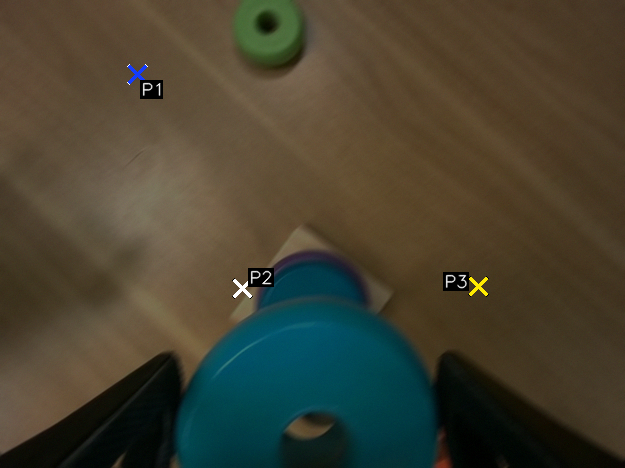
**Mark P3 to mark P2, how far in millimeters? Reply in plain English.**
Looks like 182 mm.

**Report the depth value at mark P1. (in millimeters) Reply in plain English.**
It's about 288 mm away.

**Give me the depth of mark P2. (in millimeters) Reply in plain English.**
Around 289 mm.

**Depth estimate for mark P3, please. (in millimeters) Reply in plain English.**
Roughly 292 mm.

